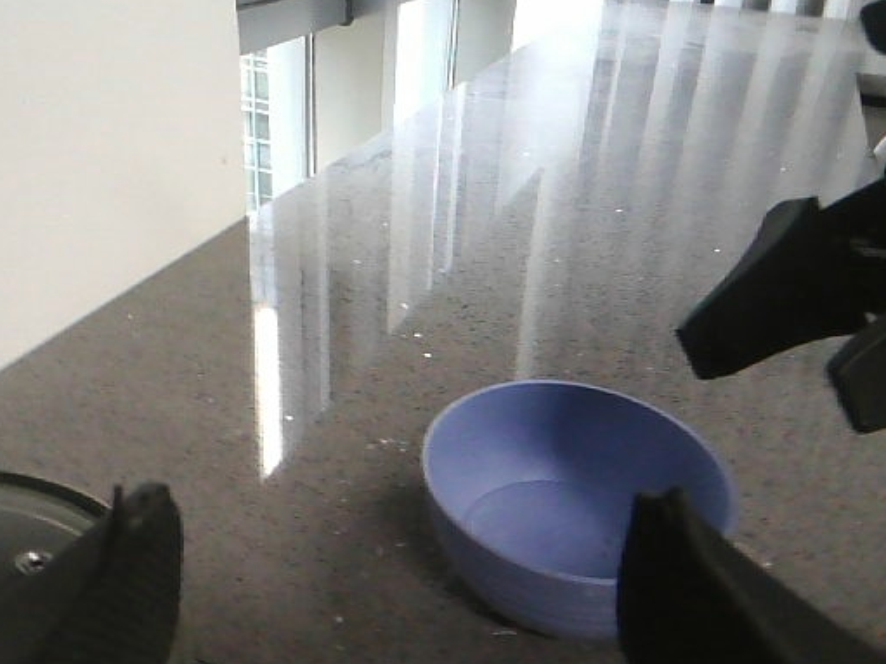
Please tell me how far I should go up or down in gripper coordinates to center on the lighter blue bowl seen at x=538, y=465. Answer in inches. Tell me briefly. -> The gripper should go 7 in down.
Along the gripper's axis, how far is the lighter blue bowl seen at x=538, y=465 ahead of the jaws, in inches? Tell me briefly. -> Around 13 in forward.
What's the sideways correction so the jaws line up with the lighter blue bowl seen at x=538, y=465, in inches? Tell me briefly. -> That's 3 in right.
